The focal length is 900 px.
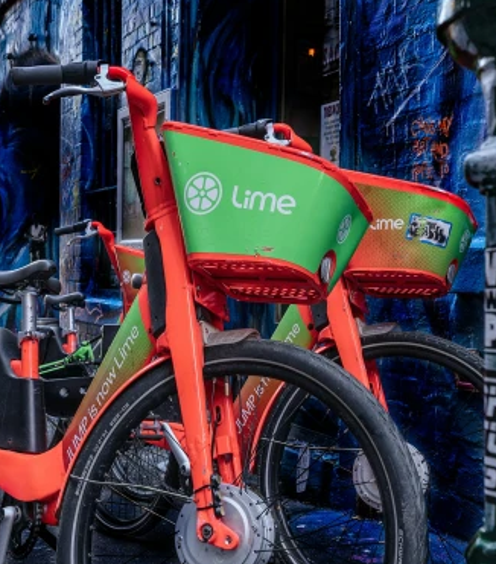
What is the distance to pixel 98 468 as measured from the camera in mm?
2184

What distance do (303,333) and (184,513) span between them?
1002 millimetres

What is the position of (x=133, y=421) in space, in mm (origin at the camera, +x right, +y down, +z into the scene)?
(-279, 342, 2201)

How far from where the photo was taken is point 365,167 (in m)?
4.30

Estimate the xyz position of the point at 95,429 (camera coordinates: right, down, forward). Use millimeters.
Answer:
(-372, 360, 2205)

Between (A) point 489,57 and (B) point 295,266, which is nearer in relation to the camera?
(A) point 489,57

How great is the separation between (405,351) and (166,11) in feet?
14.1

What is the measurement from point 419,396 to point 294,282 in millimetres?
1978

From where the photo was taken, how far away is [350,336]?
2695mm

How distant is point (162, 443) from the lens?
2783 millimetres

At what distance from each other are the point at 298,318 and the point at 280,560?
779mm

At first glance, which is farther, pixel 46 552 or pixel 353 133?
pixel 353 133

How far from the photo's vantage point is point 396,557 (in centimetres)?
183

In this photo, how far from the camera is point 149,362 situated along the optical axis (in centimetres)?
227

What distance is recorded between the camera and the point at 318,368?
1.99 m

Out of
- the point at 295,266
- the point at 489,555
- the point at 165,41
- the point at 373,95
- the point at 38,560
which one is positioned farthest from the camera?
the point at 165,41

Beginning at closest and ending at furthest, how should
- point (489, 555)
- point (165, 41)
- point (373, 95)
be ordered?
point (489, 555) < point (373, 95) < point (165, 41)

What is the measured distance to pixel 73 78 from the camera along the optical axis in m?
2.25

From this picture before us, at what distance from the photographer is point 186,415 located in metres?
2.10

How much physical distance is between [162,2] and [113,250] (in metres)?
3.24

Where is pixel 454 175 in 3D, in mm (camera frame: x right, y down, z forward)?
(880, -454, 3794)

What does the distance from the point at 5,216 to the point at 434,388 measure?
8724 mm

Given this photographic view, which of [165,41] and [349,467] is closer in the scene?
[349,467]
